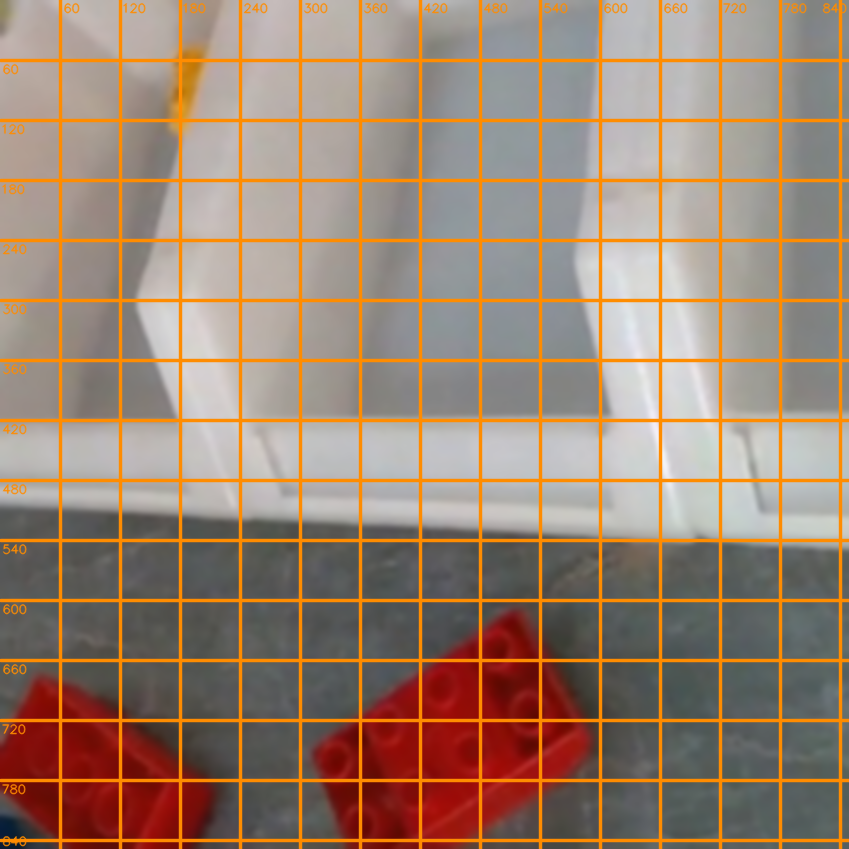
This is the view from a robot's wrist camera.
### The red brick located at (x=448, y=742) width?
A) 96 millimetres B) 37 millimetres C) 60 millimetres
B)

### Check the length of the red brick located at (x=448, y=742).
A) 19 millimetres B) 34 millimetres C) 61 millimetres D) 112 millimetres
C)

